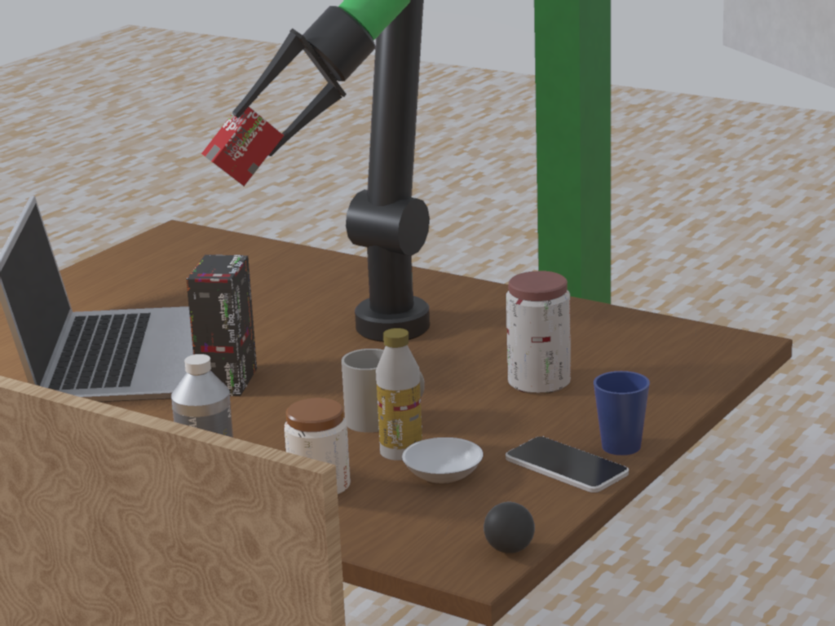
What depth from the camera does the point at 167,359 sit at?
101.34 inches

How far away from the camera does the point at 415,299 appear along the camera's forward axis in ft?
8.809

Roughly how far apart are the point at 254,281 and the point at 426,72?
465.0cm

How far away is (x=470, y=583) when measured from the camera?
2004 mm

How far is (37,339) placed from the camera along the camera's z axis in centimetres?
252.9

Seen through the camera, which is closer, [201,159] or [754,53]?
[201,159]

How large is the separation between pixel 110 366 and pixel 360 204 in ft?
1.349

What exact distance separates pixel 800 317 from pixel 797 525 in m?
1.148

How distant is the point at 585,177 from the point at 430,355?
1689mm

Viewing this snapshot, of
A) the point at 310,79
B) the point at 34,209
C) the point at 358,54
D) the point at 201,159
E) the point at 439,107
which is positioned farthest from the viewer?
the point at 310,79

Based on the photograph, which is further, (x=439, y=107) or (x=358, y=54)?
(x=439, y=107)

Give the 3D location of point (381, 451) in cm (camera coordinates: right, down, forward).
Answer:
(-4.5, 17.2, 230.0)

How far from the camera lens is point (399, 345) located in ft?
7.348

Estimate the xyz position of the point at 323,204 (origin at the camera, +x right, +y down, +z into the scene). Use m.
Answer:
(-0.301, -0.348, 5.943)

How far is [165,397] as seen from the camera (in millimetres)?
2478

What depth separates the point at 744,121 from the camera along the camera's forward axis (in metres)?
6.609

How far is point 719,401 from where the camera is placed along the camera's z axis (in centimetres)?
240.6
